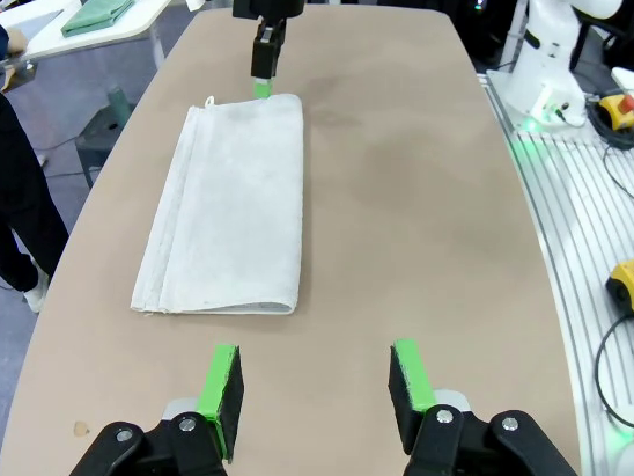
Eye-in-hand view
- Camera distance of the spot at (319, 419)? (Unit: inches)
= 14.0
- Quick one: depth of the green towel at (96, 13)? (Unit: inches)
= 35.4
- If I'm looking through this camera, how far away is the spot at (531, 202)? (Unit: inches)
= 27.4
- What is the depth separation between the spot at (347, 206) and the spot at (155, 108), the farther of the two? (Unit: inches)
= 5.7
